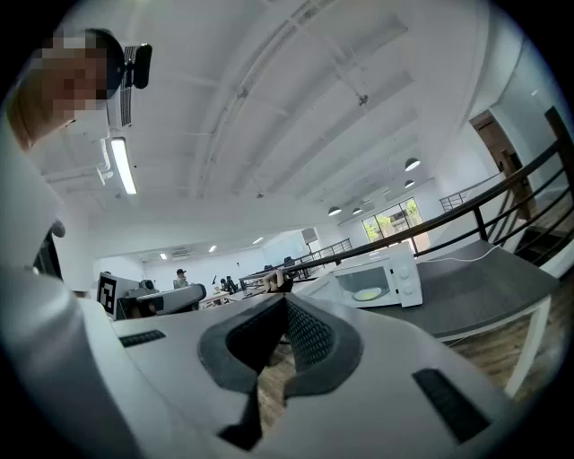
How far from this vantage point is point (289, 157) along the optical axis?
3.73 metres

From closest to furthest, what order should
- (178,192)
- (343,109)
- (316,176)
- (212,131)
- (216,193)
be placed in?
(212,131) < (343,109) < (178,192) < (216,193) < (316,176)

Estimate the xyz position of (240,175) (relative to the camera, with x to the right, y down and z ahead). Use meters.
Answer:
(-1.343, -1.578, 3.758)

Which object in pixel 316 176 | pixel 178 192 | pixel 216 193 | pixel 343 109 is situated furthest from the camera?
pixel 316 176

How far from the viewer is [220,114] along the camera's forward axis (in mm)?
1706

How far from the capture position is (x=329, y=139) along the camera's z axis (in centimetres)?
329.6

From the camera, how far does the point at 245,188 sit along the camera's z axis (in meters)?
4.35

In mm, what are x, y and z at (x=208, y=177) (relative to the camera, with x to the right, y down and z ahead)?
(-1941, -1287, 3008)

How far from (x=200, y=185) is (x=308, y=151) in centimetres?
324.5

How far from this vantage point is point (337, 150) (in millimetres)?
3876

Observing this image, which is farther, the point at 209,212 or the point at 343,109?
the point at 209,212

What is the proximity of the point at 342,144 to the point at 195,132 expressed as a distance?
3941mm

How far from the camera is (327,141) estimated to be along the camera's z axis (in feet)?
10.97

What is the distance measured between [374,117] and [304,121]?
2133mm

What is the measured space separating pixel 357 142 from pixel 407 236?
4005mm

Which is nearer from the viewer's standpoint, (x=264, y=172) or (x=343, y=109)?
(x=343, y=109)

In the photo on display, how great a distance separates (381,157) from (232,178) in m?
5.57

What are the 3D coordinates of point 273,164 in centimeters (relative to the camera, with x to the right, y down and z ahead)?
(-39.0, -191.2, 381.8)

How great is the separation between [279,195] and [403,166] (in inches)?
236.17

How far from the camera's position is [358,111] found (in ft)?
8.41

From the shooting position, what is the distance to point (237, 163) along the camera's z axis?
10.720ft

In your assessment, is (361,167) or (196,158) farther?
(361,167)

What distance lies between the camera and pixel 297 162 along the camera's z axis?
13.420 feet
